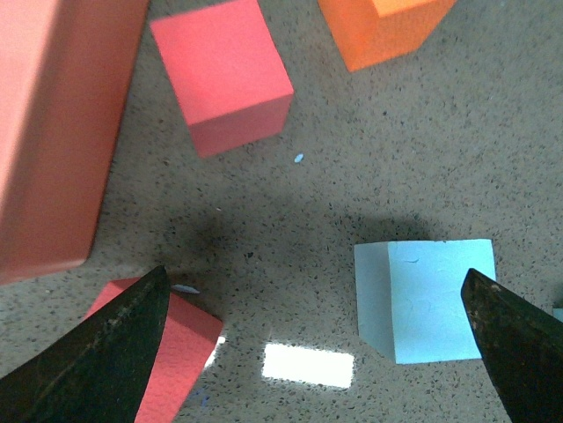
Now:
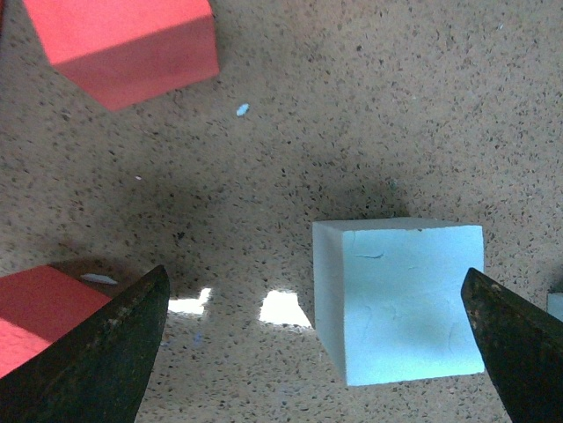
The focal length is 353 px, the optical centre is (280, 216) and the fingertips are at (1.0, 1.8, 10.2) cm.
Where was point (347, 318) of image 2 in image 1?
[394, 308]
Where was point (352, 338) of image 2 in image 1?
[398, 325]
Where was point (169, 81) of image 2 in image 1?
[248, 136]
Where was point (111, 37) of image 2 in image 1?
[226, 107]
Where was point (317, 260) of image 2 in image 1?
[359, 274]
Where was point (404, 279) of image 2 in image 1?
[435, 279]
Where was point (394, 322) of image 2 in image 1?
[430, 313]
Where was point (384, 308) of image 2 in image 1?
[421, 301]
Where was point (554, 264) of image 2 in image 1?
[555, 283]
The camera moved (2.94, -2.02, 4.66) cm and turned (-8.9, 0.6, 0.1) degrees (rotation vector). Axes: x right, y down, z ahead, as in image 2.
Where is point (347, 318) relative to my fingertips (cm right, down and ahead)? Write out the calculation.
Same point in image 1: (394, 308)
Lens distortion: small
Without the rotation = (394, 308) rotated by (8.9, -0.6, -0.1) degrees = (387, 251)
Parallax in y = 251 − 318 = -67 px
Pixels from centre = 251 − 216 = 35 px
Depth = (focal length × move down − pixels from centre × move ahead) / parallax = (353 × (-2.02) − 35 × 4.66) / (-67) = (-713.06 − 163.1) / (-67) = -876.16 / (-67) = 13.1 cm
Right of the camera = (x − centre x) × depth / focal length = (347 − 280) × 13.1 / 353 = 2.5 cm
Down from the camera = (y − centre y) × depth / focal length = (318 − 216) × 13.1 / 353 = 3.8 cm
From the fingertips = (right, down, depth) − fingertips = (2.5, 3.8, 13.1) − (1.0, 1.8, 10.2) = (1.5, 2.0, 2.9) cm
Would the fingertips close on that exact spot? no
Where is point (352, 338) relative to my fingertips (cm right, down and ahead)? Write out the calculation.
Same point in image 1: (398, 325)
Lens distortion: small
Without the rotation = (398, 325) rotated by (8.9, -0.6, -0.1) degrees = (390, 267)
Parallax in y = 267 − 338 = -71 px
Pixels from centre = 267 − 216 = 51 px
Depth = (focal length × move down − pixels from centre × move ahead) / parallax = (353 × (-2.02) − 51 × 4.66) / (-71) = (-713.06 − 237.66) / (-71) = -950.72 / (-71) = 13.4 cm
Right of the camera = (x − centre x) × depth / focal length = (352 − 280) × 13.4 / 353 = 2.7 cm
Down from the camera = (y − centre y) × depth / focal length = (338 − 216) × 13.4 / 353 = 4.6 cm
From the fingertips = (right, down, depth) − fingertips = (2.7, 4.6, 13.4) − (1.0, 1.8, 10.2) = (1.7, 2.8, 3.2) cm
Would the fingertips close on that exact spot? no
